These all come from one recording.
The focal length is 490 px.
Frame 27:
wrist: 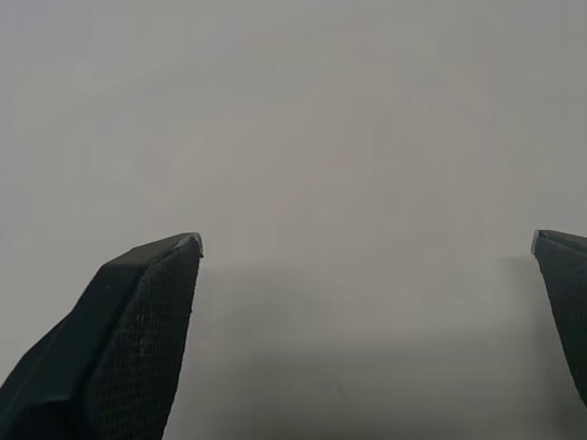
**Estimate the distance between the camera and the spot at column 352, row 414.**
0.097 m from the camera.

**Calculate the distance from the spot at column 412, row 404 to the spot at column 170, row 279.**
Somewhere around 0.052 m.

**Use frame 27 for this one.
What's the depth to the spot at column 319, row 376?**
Close to 0.102 m.

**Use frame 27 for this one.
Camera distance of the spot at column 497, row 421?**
Roughly 0.088 m from the viewpoint.

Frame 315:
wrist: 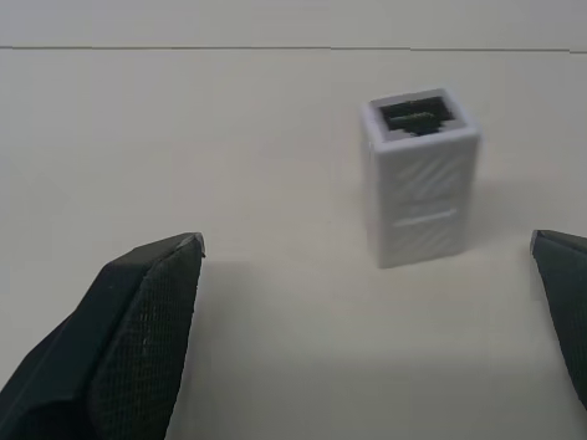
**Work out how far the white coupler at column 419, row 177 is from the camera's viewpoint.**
The camera is 0.095 m from the white coupler at column 419, row 177.

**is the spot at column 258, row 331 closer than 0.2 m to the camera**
yes

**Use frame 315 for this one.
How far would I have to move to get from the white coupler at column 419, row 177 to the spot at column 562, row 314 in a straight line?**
Close to 0.036 m.

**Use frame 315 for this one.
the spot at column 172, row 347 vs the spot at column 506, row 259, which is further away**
Looks like the spot at column 506, row 259.

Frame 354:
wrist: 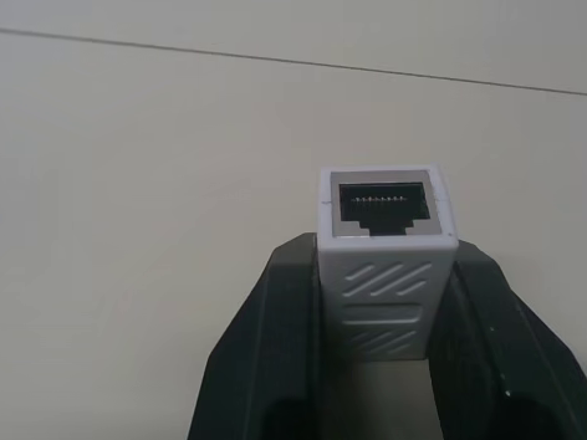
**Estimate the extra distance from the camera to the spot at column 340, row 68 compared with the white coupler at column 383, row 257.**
0.088 m.

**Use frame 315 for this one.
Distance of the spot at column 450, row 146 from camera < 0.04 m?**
no

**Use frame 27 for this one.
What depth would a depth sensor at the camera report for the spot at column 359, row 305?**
Around 0.110 m.

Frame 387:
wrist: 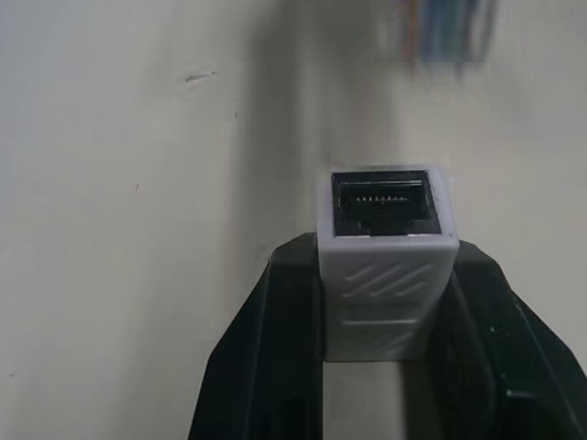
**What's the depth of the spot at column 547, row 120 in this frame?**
Roughly 0.135 m from the viewpoint.

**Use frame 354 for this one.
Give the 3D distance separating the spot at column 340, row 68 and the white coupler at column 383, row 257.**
0.104 m

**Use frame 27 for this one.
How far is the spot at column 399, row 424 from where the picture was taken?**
0.094 m.

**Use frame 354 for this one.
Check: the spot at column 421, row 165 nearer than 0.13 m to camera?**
yes

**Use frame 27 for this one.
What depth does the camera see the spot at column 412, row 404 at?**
0.096 m from the camera.

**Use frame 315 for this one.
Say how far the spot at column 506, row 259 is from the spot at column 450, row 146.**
0.038 m or so.

